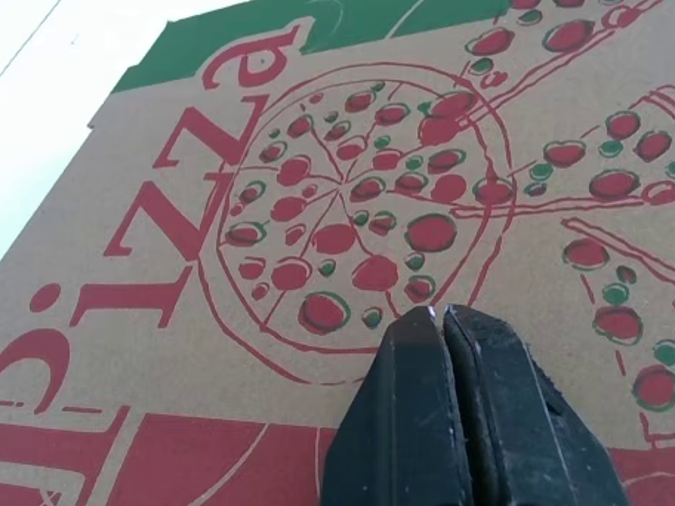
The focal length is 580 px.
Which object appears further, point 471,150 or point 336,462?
point 471,150

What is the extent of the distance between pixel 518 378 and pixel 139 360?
0.089 m

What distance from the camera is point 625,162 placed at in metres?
0.113

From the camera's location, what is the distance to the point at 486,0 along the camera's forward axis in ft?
0.545

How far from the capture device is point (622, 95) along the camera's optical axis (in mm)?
124

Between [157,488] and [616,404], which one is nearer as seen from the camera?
[616,404]

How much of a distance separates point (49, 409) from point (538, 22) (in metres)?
0.151

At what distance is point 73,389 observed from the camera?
13.4cm

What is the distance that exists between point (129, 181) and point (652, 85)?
0.141m

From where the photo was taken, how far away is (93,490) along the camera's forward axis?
11.5 centimetres

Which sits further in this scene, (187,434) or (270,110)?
(270,110)

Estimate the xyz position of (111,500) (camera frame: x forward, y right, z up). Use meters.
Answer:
(0.112, -0.042, -0.047)

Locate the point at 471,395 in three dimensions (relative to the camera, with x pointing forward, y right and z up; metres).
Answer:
(0.071, 0.017, -0.018)

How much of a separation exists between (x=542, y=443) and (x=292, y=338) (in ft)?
0.211

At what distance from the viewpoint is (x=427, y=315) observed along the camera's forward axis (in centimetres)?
9.3

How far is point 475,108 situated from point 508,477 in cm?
10.1

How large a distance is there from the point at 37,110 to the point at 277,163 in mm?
182

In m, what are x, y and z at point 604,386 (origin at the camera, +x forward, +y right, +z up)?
(0.088, 0.042, -0.021)

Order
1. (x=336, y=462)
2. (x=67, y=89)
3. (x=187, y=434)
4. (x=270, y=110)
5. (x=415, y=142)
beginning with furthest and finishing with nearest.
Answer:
1. (x=67, y=89)
2. (x=270, y=110)
3. (x=415, y=142)
4. (x=187, y=434)
5. (x=336, y=462)

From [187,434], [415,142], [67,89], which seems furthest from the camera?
[67,89]

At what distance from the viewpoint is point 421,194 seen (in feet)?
0.426

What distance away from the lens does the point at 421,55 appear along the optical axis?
162 mm

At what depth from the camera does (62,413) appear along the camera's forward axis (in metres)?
0.131
